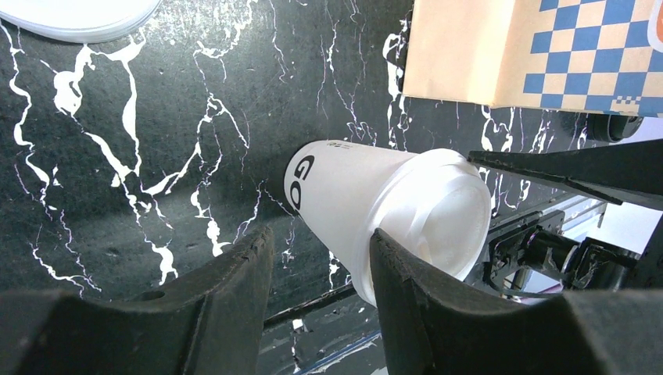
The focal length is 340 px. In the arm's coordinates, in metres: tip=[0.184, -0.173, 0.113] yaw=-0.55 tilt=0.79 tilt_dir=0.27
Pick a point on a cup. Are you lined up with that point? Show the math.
Cup: at (352, 203)
Where the gripper would land if lowered straight down: (237, 177)
Offset right in the image: about 0.023 m
Offset up in the image: about 0.006 m, after correcting for the viewing angle (in raw pixels, the point is below the landing spot)
Image right, in the arm's axes = (cos(yaw), sin(yaw)) = (cos(-0.55), sin(-0.55)) = (0.853, -0.523)
Image up, in the arm's axes = (-sin(yaw), cos(yaw)) = (0.523, 0.853)
Move = offset right * image right + offset up * image up = 0.023 * (0.853, -0.523) + 0.006 * (0.523, 0.853) = (0.023, -0.007) m
New position = tip + move = (0.184, -0.173) + (0.023, -0.007) = (0.207, -0.180) m
Length of the move = sqrt(0.023^2 + (-0.007)^2) = 0.024 m
Lined up (within 0.02 m)? 0.024 >= 0.02, so no
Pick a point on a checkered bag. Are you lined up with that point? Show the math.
Checkered bag: at (579, 47)
Where the gripper would land if lowered straight down: (237, 177)
Offset right in the image: about 0.153 m
Offset up in the image: about 0.081 m
Image right, in the arm's axes = (cos(yaw), sin(yaw)) = (cos(-0.55), sin(-0.55)) = (0.853, -0.523)
Image up, in the arm's axes = (-sin(yaw), cos(yaw)) = (0.523, 0.853)
Move = offset right * image right + offset up * image up = 0.153 * (0.853, -0.523) + 0.081 * (0.523, 0.853) = (0.173, -0.011) m
New position = tip + move = (0.184, -0.173) + (0.173, -0.011) = (0.357, -0.184) m
Length of the move = sqrt(0.173^2 + (-0.011)^2) = 0.173 m
Lined up (within 0.02 m)? 0.173 >= 0.02, so no
